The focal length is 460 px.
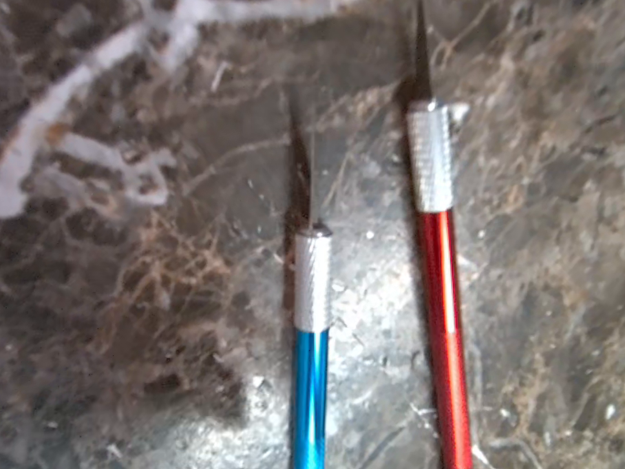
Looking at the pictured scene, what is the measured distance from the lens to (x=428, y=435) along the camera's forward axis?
12.3 centimetres

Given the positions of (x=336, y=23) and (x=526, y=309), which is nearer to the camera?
(x=336, y=23)

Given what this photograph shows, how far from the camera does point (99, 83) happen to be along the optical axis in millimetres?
86

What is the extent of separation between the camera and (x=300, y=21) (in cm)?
9.1

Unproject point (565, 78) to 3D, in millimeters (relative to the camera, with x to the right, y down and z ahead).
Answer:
(57, -33, 107)

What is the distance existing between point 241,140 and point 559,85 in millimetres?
73

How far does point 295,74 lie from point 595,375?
11.7 cm

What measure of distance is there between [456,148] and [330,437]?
7.3 cm

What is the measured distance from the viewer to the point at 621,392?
0.137 metres

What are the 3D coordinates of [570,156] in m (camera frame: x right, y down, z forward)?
(0.062, -0.017, 0.112)

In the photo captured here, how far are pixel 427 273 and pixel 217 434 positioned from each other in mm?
61

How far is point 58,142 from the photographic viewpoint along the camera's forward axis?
8.6 cm

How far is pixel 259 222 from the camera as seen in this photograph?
98 mm

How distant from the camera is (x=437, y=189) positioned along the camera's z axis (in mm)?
98

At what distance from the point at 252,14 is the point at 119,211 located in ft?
0.142

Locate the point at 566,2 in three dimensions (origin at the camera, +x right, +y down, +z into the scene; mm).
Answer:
(55, -47, 103)

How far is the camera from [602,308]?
0.127m

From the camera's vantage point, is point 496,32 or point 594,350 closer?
point 496,32

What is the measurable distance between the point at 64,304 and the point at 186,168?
0.117ft

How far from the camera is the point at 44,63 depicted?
83 millimetres

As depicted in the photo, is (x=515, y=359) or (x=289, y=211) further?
(x=515, y=359)
